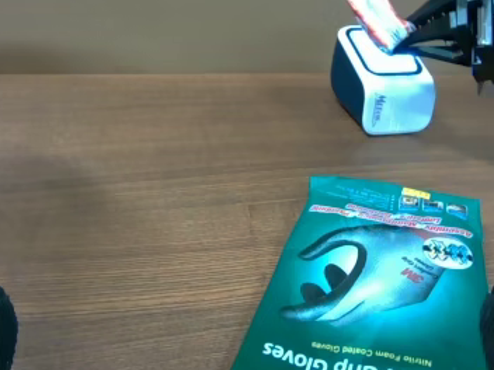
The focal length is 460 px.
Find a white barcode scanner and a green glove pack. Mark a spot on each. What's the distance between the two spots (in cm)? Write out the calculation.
White barcode scanner: pixel (382, 83), depth ≈ 47.7 cm
Green glove pack: pixel (364, 332), depth ≈ 25.8 cm
Difference across the image ≈ 18.9 cm
Depth difference = 47.7 - 25.8 = 21.9 cm
Total distance = √(difference across the image² + depth difference²) = √(18.9² + 21.9²) = 28.9 cm
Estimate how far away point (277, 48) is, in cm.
61.3
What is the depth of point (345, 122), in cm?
52.1
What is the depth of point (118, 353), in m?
0.260
